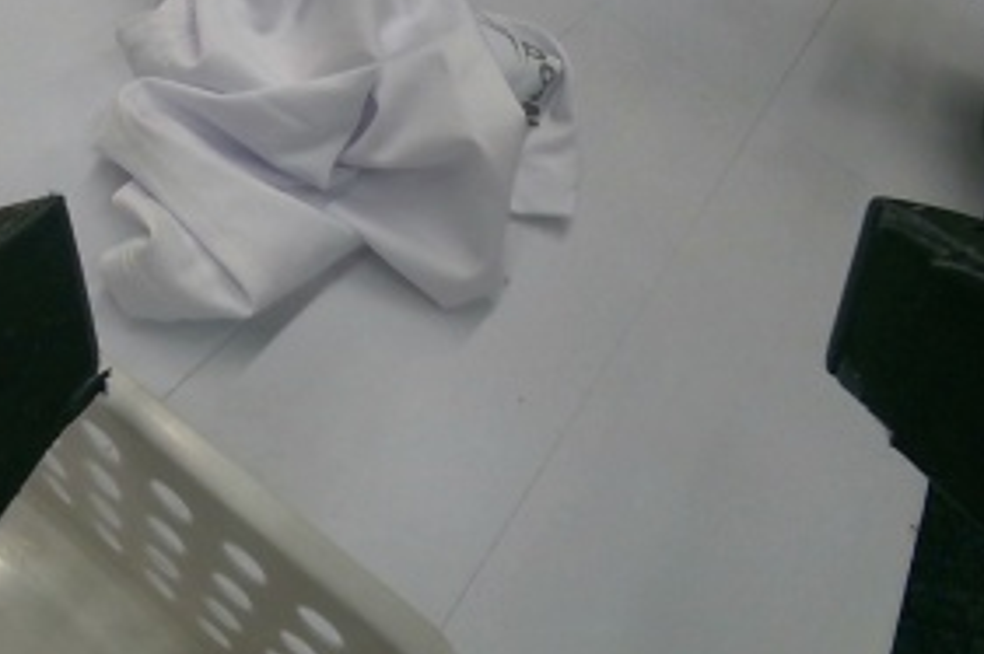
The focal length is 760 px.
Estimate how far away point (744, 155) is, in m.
0.328
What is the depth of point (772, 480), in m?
0.236
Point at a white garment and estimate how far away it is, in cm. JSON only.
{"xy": [316, 134], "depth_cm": 21.9}
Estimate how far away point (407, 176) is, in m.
0.226
